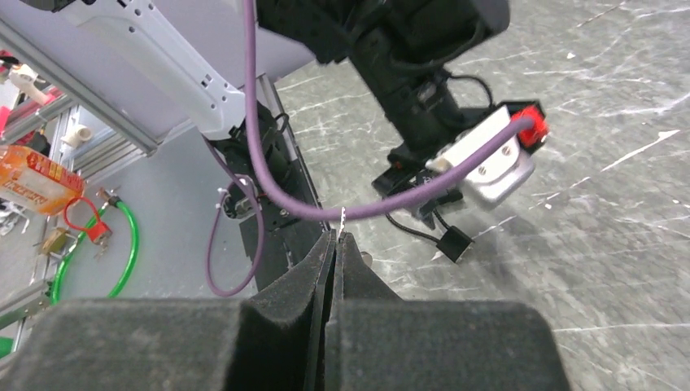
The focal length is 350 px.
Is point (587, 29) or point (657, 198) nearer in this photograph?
point (657, 198)

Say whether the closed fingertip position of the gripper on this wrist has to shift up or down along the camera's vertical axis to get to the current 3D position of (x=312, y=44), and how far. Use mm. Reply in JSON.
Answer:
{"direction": "up", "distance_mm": 128}

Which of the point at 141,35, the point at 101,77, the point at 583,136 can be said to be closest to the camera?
the point at 141,35

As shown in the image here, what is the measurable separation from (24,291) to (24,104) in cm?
79.5

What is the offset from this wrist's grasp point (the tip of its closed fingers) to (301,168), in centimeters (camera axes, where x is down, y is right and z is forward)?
(-6.1, -7.7, 43.9)

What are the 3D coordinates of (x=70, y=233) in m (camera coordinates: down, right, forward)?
(0.078, -0.557, 0.693)

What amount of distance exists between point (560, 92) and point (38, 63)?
0.818m

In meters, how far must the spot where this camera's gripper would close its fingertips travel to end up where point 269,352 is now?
0.105

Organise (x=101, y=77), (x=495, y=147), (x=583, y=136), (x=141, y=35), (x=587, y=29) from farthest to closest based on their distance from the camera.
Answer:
(x=101, y=77) > (x=587, y=29) > (x=583, y=136) > (x=141, y=35) > (x=495, y=147)

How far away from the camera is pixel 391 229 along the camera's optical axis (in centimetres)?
47.6

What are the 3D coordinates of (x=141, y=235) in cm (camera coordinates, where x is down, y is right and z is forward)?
(7.5, -37.7, 63.2)

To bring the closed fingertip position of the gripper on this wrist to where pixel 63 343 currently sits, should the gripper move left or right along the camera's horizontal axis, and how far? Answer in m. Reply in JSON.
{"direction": "left", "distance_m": 0.020}

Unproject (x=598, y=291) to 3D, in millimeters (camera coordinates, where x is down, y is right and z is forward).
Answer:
(100, 253, 359)

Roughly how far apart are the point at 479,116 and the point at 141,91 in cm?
66.9

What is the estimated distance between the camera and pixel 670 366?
12.28 inches

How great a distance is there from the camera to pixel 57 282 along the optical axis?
63.7cm

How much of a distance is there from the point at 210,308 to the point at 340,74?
0.694m

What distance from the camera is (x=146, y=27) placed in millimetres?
353

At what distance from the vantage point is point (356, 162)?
555mm

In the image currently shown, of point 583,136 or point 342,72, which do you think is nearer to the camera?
point 583,136

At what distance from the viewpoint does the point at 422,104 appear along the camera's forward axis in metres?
0.282

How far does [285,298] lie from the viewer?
0.077m

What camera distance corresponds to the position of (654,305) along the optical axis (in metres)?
0.337

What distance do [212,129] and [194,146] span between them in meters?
0.307

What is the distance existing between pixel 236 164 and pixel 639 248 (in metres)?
0.488

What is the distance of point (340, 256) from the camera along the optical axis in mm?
110

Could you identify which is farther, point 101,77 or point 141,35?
point 101,77
